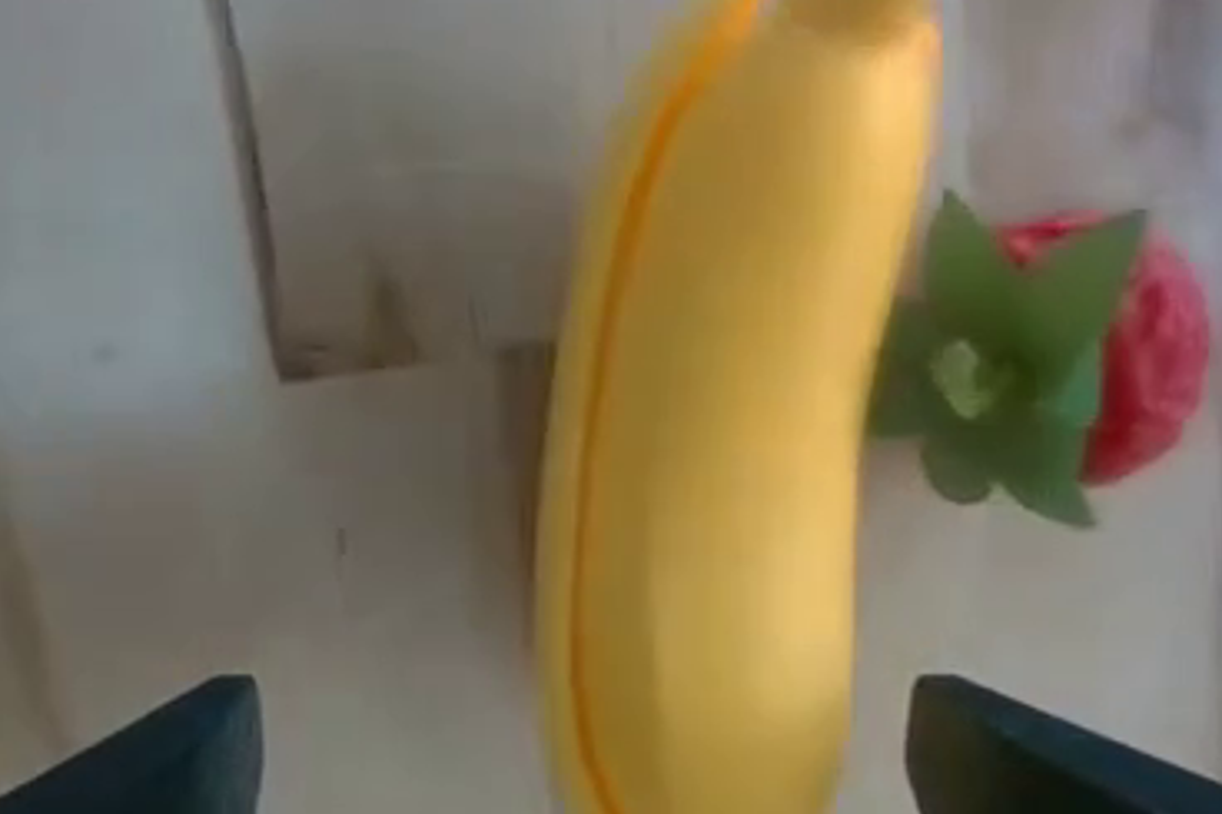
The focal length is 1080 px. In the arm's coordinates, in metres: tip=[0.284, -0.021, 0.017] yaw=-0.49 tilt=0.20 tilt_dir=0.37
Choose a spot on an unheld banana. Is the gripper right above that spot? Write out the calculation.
Unheld banana: at (735, 473)
Going straight down, the gripper lands at: (619, 728)
Error right in the image ~ 0.008 m
Error up in the image ~ 0.027 m
Image right, in the arm's axes = (cos(yaw), sin(yaw)) = (cos(-0.49), sin(-0.49)) = (0.882, -0.471)
Image up, in the arm's axes = (-sin(yaw), cos(yaw)) = (0.471, 0.882)
Move = error right * image right + error up * image up = 0.008 * (0.882, -0.471) + 0.027 * (0.471, 0.882) = (0.020, 0.020) m
Goal = tip + move = (0.284, -0.021) + (0.020, 0.020) = (0.304, -0.001) m
Distance to move = sqrt(0.020**2 + 0.020**2) = 0.028 m
Lined up (within 0.02 m)? 0.028 >= 0.02, so no
